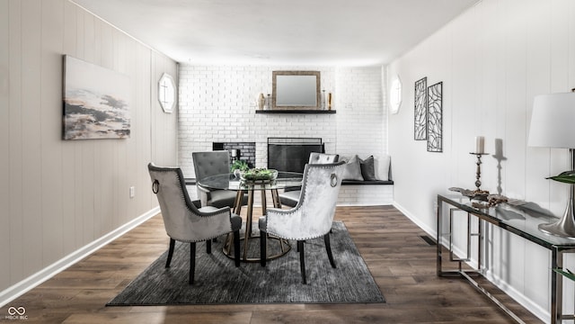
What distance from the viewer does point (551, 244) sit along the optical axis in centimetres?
146

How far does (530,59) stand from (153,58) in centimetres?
440

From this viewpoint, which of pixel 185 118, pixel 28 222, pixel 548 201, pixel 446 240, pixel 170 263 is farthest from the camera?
pixel 185 118

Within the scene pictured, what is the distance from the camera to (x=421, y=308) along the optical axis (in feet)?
7.01

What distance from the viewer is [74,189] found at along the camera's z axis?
2945 mm

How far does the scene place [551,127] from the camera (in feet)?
5.18

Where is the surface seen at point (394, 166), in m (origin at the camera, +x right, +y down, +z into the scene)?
(1.78, 0.08, 5.25)

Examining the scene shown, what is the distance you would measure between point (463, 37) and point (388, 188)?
2.80 metres

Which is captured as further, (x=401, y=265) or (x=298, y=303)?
(x=401, y=265)

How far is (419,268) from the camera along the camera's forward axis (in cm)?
277

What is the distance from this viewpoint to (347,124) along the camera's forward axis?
568 cm

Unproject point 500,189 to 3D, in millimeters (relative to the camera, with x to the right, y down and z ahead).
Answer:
(1676, 215, 2492)

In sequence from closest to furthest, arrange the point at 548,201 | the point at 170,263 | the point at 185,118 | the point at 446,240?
the point at 548,201
the point at 170,263
the point at 446,240
the point at 185,118

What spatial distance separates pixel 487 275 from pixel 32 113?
3855mm

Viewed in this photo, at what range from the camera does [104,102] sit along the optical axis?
3322 mm

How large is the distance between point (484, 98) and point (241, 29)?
2580mm

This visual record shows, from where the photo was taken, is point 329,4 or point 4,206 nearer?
point 4,206

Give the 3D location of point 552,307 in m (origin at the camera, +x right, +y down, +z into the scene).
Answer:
(1.23, 0.68, 1.48)

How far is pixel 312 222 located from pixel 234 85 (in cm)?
377

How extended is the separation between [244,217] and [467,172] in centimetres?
290

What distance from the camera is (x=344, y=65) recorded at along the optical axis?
5.50 m

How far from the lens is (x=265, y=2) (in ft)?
9.48
